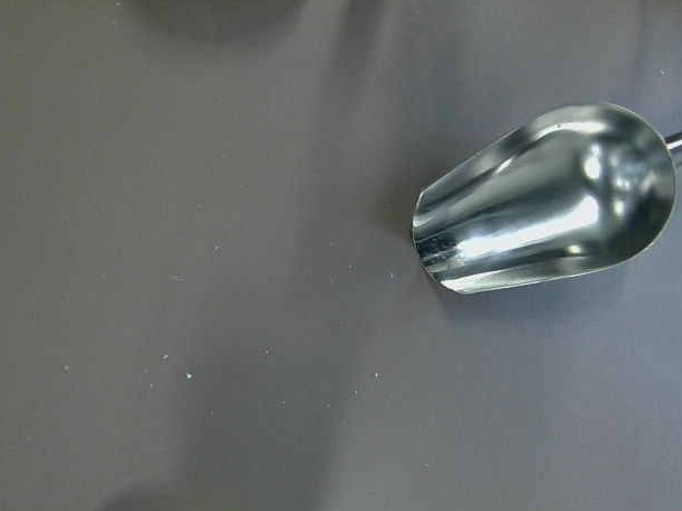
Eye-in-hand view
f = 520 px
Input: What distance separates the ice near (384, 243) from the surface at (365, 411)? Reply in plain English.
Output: I can't tell, because I don't see any ice.
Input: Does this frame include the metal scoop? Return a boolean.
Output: True
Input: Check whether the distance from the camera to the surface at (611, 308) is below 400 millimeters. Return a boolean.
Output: True
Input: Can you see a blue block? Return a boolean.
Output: False
